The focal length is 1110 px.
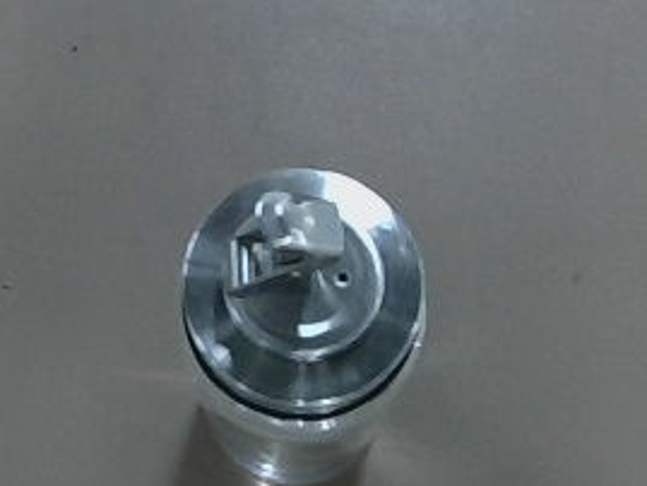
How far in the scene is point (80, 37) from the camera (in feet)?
1.361

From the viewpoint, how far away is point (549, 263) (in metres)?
0.406

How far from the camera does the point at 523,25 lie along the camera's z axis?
427mm

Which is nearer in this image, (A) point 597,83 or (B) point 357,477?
(B) point 357,477

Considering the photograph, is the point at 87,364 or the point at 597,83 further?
the point at 597,83

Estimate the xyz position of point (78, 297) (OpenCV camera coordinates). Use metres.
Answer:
(-0.087, 0.019, 0.391)

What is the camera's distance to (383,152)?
16.19 inches

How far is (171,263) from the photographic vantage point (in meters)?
0.396

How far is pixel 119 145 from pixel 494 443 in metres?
0.170

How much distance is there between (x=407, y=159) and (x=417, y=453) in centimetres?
10.5

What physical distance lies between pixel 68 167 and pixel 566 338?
0.617ft

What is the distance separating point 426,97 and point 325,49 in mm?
42

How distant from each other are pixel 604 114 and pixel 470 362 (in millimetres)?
106

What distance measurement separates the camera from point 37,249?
0.394 m

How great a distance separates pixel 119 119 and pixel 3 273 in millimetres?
71

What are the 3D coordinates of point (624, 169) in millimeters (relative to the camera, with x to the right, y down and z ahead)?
(108, -27, 416)

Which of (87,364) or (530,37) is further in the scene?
(530,37)

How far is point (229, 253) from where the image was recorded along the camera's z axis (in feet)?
0.721

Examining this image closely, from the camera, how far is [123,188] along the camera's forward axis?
0.401m

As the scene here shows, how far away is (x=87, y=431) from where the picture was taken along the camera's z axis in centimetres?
38.0

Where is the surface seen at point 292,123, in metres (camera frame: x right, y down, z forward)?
(-0.012, -0.044, 0.411)
